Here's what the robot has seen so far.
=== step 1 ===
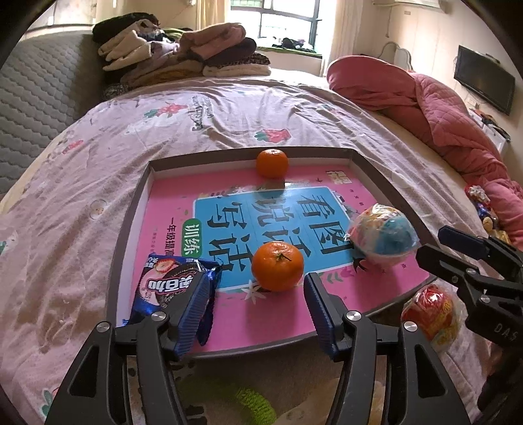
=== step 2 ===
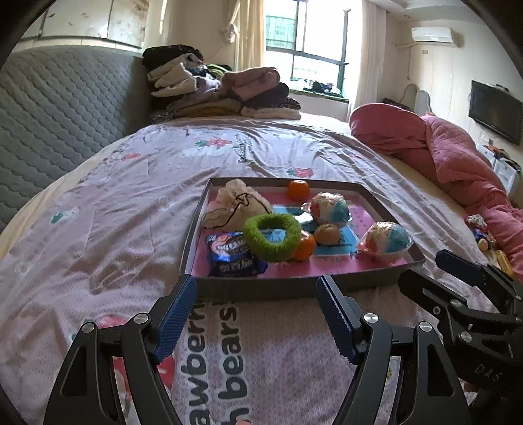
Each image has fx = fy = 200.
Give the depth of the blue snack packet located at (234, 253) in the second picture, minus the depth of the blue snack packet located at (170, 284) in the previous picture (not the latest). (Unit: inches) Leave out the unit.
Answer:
3.2
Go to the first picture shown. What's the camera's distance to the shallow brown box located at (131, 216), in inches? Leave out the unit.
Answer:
6.7
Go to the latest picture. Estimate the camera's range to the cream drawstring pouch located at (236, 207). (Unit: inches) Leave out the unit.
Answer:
10.2
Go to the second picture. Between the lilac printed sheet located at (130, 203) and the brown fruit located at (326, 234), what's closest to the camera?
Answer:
brown fruit
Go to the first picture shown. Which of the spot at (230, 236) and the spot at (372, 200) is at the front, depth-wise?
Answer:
spot at (230, 236)
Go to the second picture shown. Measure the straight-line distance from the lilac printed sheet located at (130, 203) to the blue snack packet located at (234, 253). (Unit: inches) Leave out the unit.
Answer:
9.5
